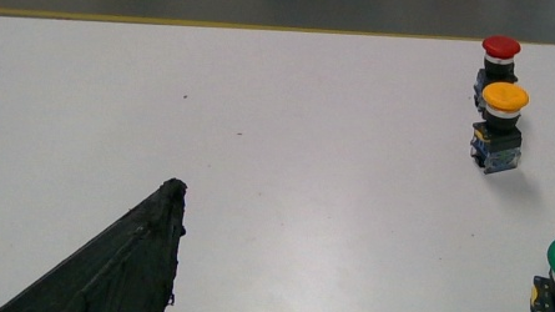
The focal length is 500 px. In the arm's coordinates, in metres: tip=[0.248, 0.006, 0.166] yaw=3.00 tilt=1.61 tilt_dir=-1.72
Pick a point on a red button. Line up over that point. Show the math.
Red button: at (500, 59)
Spot straight below the gripper: below the image
Error right in the image ≈ 0.141 m
Error up in the image ≈ 0.363 m
Image right, in the arm's axes = (cos(yaw), sin(yaw)) = (cos(3.00), sin(3.00)) = (-0.990, 0.141)
Image up, in the arm's axes = (-sin(yaw), cos(yaw)) = (-0.141, -0.990)
Move = error right × image right + error up × image up = 0.141 × (-0.990, 0.141) + 0.363 × (-0.141, -0.990) = (-0.191, -0.339) m
Target = tip + move = (0.248, 0.006) + (-0.191, -0.339) = (0.057, -0.333) m
Length of the move = √((-0.191)² + (-0.339)²) = 0.389 m
Already lined up (within 0.02 m)? 0.389 ≥ 0.02, so no
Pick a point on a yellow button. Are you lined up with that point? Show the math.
Yellow button: at (503, 124)
Spot straight below the gripper: below the image
Error right in the image ≈ 0.119 m
Error up in the image ≈ 0.269 m
Image right, in the arm's axes = (cos(yaw), sin(yaw)) = (cos(3.00), sin(3.00)) = (-0.990, 0.141)
Image up, in the arm's axes = (-sin(yaw), cos(yaw)) = (-0.141, -0.990)
Move = error right × image right + error up × image up = 0.119 × (-0.990, 0.141) + 0.269 × (-0.141, -0.990) = (-0.156, -0.250) m
Target = tip + move = (0.248, 0.006) + (-0.156, -0.250) = (0.092, -0.244) m
Length of the move = √((-0.156)² + (-0.250)²) = 0.295 m
Lined up (within 0.02 m)? 0.295 ≥ 0.02, so no
